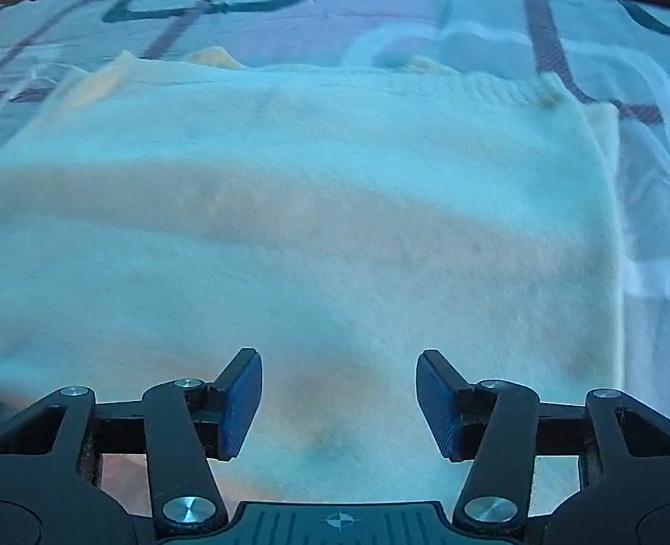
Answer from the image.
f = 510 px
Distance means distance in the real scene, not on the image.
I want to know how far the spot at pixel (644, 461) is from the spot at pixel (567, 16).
45.2 cm
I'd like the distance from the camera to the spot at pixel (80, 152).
29.1 cm
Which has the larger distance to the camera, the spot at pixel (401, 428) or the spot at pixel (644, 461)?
The spot at pixel (401, 428)
